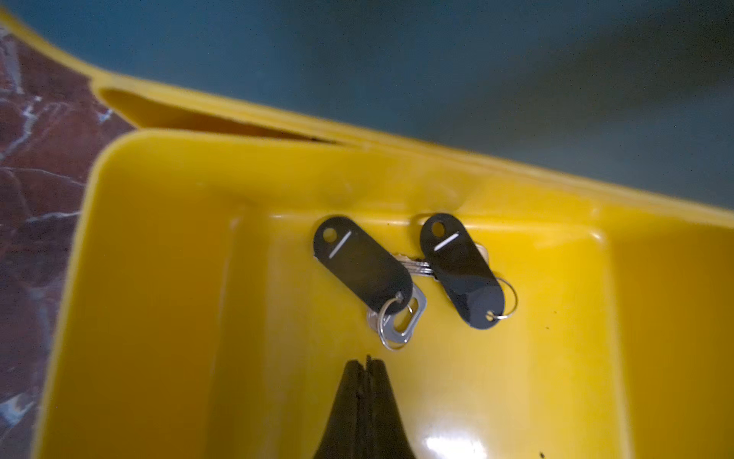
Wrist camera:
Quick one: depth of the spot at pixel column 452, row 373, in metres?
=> 0.110 metres
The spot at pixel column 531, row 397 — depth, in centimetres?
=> 11.0 centimetres
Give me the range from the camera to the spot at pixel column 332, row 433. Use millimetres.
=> 63 millimetres
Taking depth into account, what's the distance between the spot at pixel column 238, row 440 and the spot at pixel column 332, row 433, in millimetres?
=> 65 millimetres
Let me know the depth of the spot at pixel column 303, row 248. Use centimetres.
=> 11.6 centimetres
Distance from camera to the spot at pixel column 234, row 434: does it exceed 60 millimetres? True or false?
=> true
